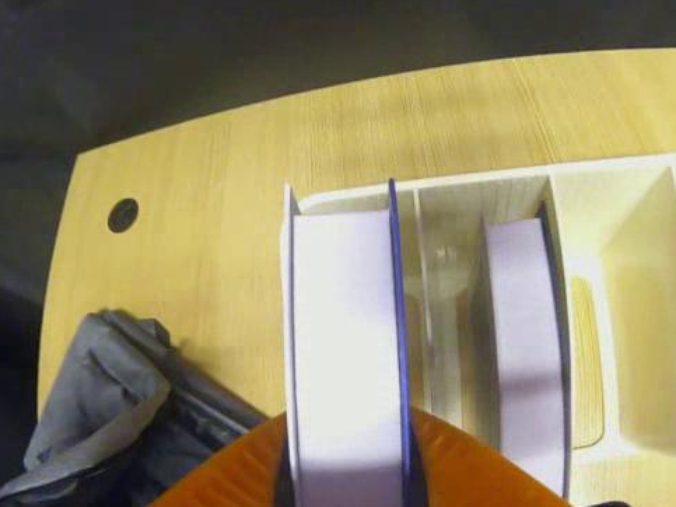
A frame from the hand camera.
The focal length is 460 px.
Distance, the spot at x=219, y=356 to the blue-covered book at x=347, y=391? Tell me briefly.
roughly 14in
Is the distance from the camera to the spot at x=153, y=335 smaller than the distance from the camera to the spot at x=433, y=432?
no
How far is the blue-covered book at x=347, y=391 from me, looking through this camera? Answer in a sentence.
The blue-covered book at x=347, y=391 sits about 5in away.
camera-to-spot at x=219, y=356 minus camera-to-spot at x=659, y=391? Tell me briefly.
Around 9in, I think.
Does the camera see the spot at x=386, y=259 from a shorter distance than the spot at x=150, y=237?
yes
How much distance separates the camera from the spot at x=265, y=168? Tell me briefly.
21in from the camera.
